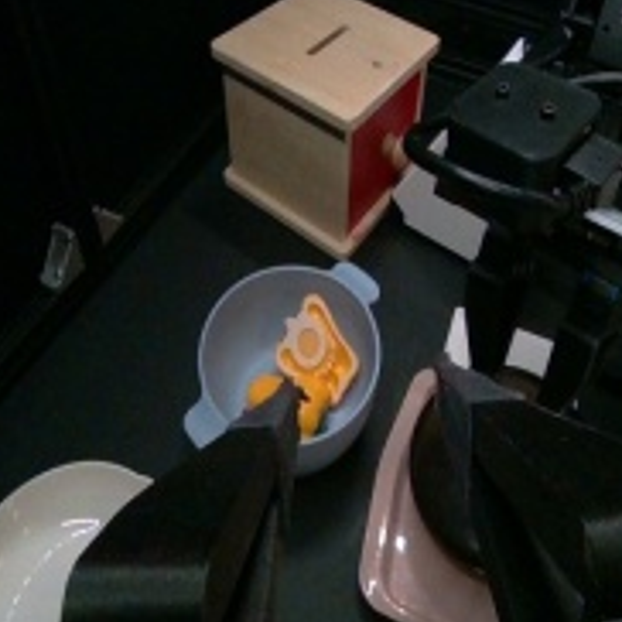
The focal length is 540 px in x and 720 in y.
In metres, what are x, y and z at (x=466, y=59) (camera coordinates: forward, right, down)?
(0.696, 0.207, -0.251)

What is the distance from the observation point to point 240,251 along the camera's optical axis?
1.670 feet

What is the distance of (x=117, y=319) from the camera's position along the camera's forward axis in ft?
1.528

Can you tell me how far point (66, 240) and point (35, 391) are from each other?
0.314 ft

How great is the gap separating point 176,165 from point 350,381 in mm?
274

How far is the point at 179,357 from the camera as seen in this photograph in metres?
0.442

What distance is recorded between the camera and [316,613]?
325mm

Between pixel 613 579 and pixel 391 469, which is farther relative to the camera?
pixel 391 469

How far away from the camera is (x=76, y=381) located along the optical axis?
431mm

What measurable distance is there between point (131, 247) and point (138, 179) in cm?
5.4

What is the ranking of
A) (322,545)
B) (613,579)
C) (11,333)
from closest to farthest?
(613,579)
(322,545)
(11,333)

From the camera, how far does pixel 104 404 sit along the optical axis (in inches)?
16.47

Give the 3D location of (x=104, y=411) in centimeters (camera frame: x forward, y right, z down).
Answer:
(41.5, -15.4, 5.7)

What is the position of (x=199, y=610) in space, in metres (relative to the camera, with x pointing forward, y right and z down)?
(0.071, -0.014, 0.029)

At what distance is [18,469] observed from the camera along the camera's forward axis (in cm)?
39.0

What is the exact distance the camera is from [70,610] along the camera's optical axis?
72 millimetres

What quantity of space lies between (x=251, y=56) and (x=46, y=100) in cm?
16.9

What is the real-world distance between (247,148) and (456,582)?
0.354 metres

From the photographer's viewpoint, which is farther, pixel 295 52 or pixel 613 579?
pixel 295 52

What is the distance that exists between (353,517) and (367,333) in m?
0.095

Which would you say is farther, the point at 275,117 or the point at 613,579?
the point at 275,117

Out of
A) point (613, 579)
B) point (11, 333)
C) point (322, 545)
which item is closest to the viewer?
point (613, 579)

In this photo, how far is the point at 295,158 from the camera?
0.490 m
